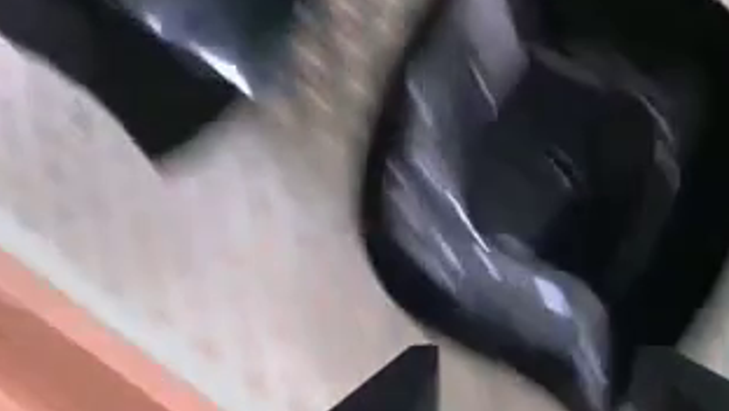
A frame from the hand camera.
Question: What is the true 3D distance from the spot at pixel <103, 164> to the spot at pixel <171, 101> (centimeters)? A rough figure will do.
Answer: Roughly 4 cm.

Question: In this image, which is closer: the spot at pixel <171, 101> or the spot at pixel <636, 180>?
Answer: The spot at pixel <636, 180>.

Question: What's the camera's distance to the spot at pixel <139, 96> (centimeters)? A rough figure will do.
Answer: Roughly 19 cm.

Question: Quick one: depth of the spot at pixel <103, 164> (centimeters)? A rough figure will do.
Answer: Roughly 22 cm.

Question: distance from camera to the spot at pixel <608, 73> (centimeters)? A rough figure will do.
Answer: Roughly 17 cm.

